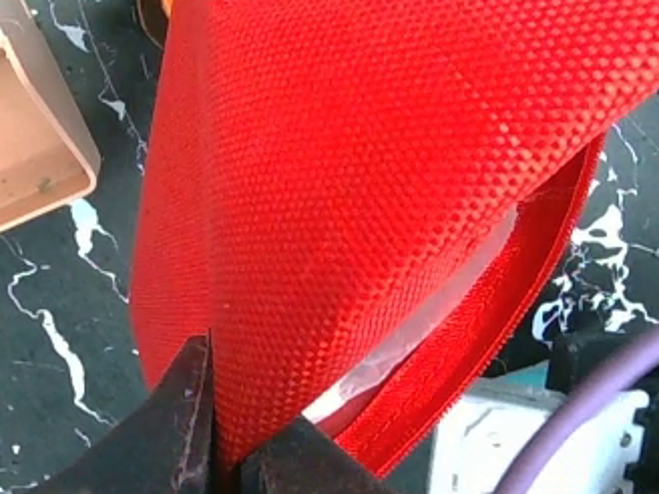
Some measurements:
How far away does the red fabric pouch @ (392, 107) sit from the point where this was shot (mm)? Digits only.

89

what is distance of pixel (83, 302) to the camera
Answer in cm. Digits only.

35.2

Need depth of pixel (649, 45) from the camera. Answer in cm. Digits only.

7.9

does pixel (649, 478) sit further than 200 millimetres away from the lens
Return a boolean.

true

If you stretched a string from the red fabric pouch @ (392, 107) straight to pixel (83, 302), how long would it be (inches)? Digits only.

11.5

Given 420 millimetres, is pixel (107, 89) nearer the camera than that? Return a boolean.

true

